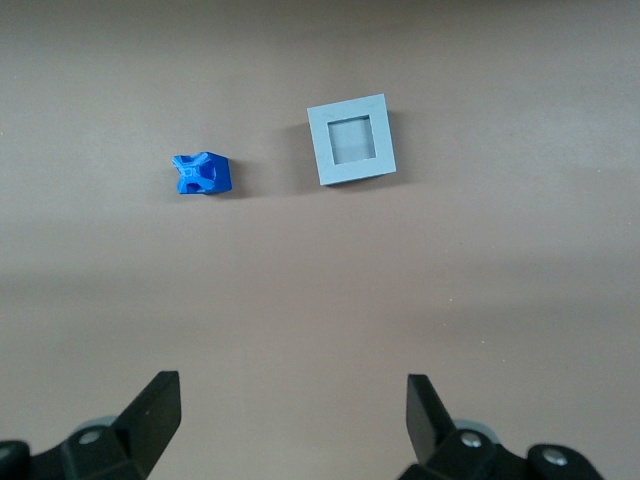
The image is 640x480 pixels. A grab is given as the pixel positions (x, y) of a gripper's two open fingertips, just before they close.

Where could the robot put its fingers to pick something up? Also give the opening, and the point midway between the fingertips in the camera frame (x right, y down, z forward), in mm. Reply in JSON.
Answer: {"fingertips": [[196, 148], [204, 199]], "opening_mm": 64, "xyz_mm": [-155, -83, 481]}

